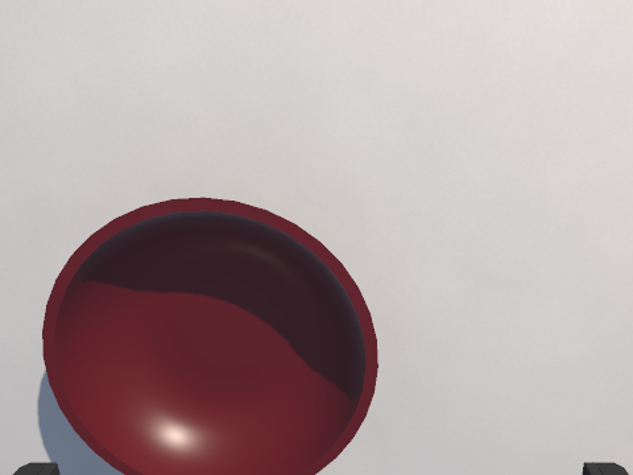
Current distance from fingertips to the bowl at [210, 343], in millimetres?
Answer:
Roughly 54 millimetres.
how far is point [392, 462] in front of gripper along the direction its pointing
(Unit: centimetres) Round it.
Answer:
Roughly 4 centimetres.
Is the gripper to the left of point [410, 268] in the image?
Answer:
Yes.
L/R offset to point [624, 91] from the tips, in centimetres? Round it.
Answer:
Right 7 centimetres.
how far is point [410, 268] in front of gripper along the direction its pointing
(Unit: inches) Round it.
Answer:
Roughly 2 inches.
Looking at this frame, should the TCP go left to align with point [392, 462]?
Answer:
No.
